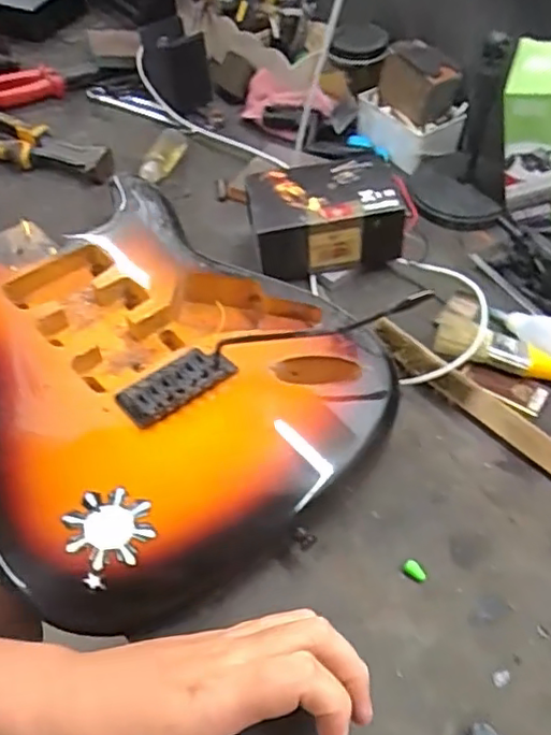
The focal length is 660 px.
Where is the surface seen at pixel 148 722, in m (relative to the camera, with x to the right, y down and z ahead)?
(-0.060, 0.167, 0.300)

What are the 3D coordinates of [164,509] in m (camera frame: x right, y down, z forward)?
(-0.070, 0.091, 0.417)

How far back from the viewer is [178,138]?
2.509 feet

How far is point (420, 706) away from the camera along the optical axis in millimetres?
377

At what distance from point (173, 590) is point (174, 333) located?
0.707 feet

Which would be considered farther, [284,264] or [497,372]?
[284,264]

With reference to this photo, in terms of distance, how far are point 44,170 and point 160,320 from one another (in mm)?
304

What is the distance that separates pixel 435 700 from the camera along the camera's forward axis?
379 millimetres

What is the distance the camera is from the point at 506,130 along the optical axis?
639mm

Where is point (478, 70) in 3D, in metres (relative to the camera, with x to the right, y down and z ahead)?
(0.188, -0.273, 0.622)

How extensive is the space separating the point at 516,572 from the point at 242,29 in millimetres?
736

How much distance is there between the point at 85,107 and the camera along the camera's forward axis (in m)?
0.812

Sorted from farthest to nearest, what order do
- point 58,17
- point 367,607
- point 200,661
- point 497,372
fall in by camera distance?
point 58,17, point 497,372, point 367,607, point 200,661

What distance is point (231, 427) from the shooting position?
45.8 cm

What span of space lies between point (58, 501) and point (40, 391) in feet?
0.316

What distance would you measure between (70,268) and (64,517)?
0.820 feet

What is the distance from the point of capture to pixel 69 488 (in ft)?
1.390

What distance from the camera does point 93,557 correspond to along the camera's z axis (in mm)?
401

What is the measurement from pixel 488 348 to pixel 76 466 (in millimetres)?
330

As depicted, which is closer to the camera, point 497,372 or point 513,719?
point 513,719

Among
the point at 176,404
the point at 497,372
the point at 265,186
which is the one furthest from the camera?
the point at 265,186

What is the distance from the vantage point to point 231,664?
1.027 ft

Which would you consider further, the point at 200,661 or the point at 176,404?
the point at 176,404
